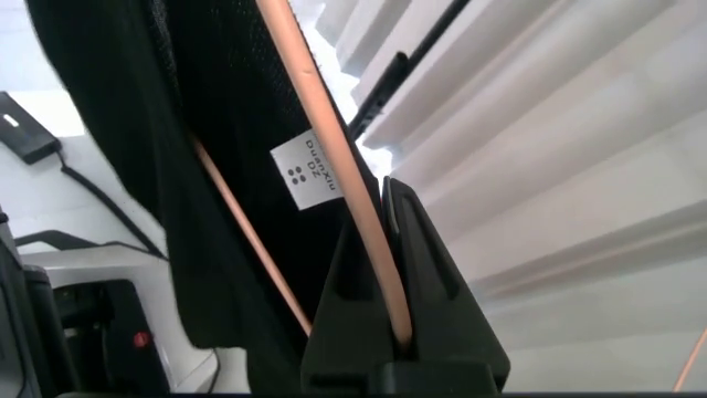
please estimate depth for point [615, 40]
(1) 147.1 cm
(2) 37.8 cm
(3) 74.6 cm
3

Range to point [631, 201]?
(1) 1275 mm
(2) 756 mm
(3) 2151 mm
2

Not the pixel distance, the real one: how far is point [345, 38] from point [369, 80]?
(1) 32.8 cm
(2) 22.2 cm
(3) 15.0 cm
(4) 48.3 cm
2

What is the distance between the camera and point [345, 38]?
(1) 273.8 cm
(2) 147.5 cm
2

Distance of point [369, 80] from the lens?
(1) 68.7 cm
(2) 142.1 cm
2

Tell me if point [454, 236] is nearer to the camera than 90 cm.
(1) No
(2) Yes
1

